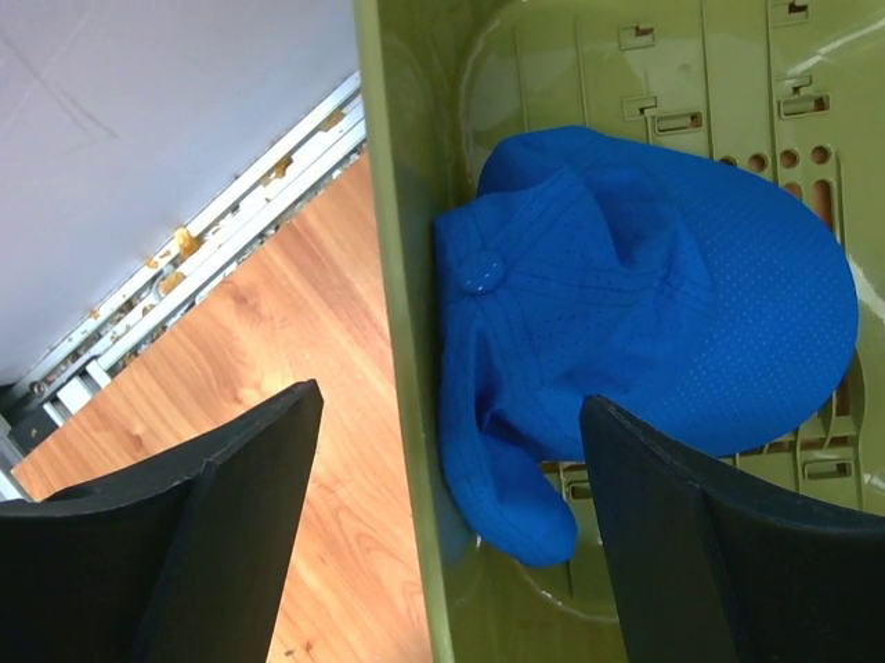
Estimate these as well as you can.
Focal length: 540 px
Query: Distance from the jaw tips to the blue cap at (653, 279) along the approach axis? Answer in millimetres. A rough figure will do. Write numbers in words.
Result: fifty-three millimetres
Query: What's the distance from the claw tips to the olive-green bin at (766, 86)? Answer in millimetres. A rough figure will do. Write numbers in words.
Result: two hundred sixty-four millimetres
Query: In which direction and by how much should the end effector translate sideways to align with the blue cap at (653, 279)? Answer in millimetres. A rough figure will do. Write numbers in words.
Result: right sixty-nine millimetres
